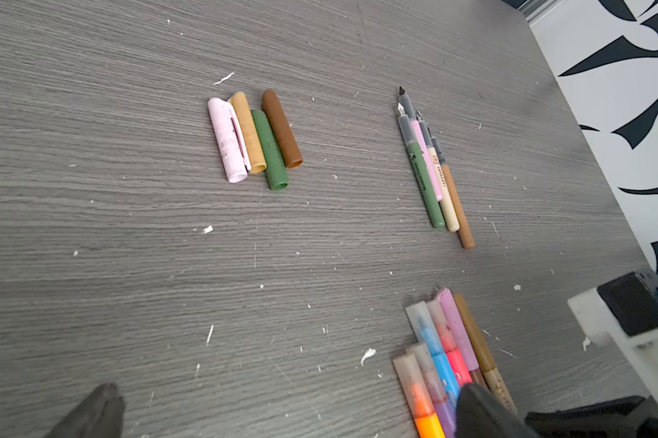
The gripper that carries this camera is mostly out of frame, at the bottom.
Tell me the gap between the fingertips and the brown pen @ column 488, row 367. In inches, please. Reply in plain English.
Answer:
Straight-line range from the fingertips to the brown pen @ column 488, row 367: 10.7 inches.
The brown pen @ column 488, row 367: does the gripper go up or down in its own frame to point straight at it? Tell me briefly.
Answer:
It's down.
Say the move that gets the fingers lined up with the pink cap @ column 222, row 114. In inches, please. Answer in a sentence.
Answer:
To face the pink cap @ column 222, row 114 head-on, the hand should translate 1.6 inches left and 0.4 inches up.
